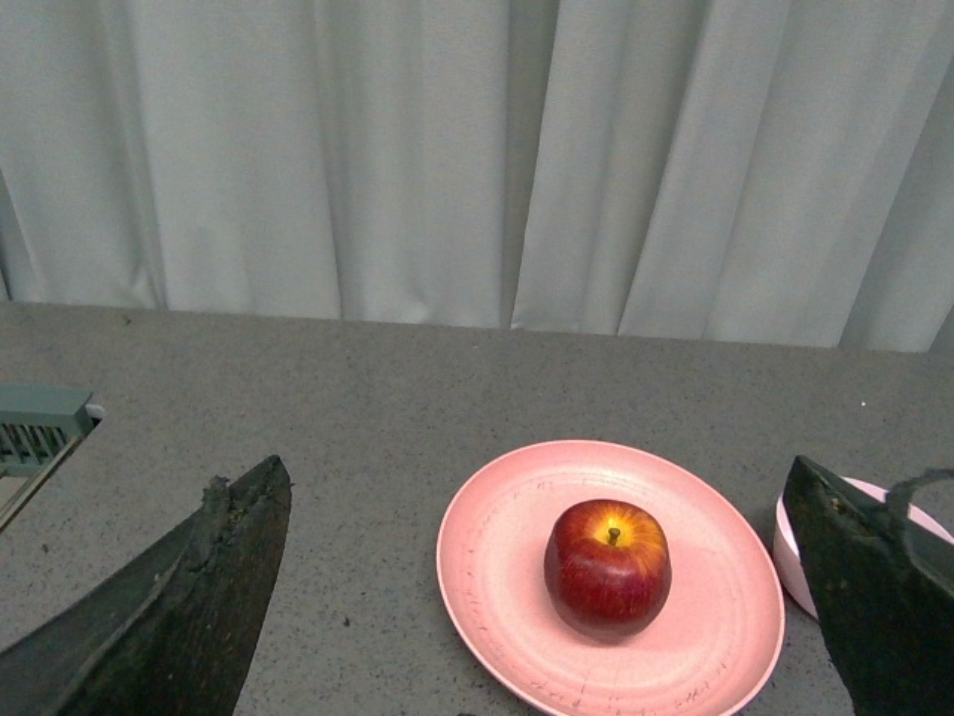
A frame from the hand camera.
- For a narrow frame that holds only half the photo, right or left, which half should go in so the part of the plate at 707,655 is excluded?
- left
- Which side of the apple do I put my fingers on to slide it farther from the gripper, right or left, in the camera view?
- left
